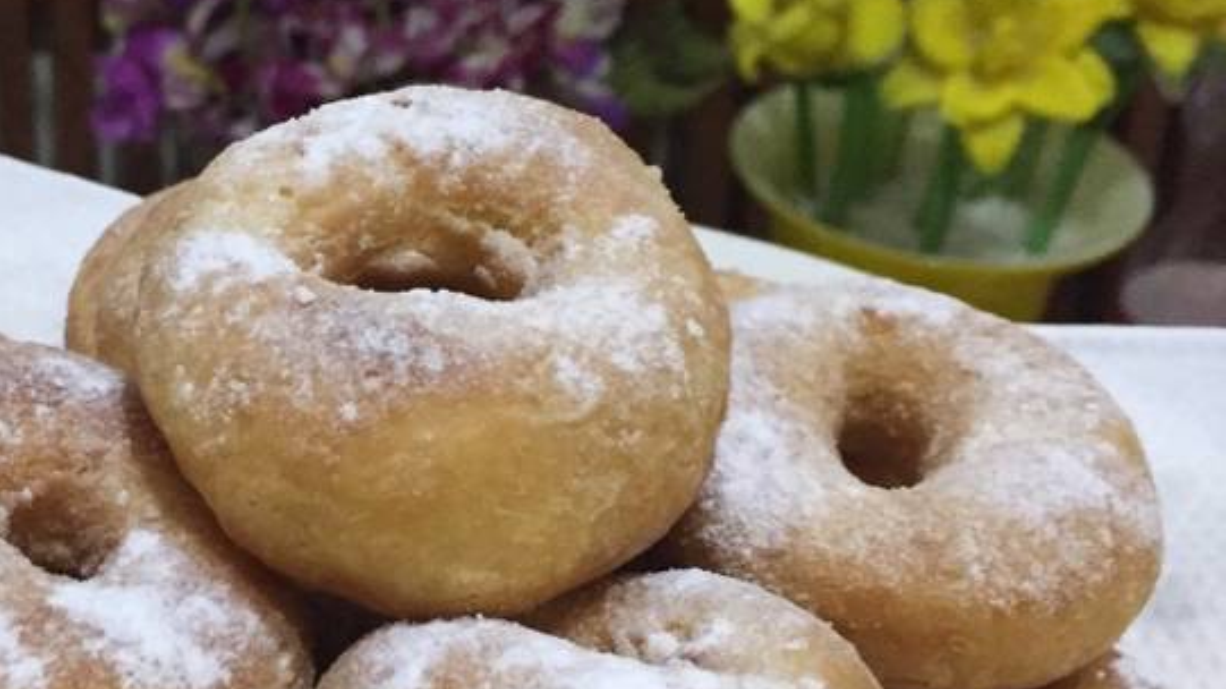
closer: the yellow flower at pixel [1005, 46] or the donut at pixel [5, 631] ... the donut
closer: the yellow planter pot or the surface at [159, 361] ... the surface at [159, 361]
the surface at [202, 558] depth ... 47 cm
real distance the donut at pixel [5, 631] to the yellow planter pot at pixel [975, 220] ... 46 cm
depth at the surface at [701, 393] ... 47 cm
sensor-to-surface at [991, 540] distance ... 49 cm
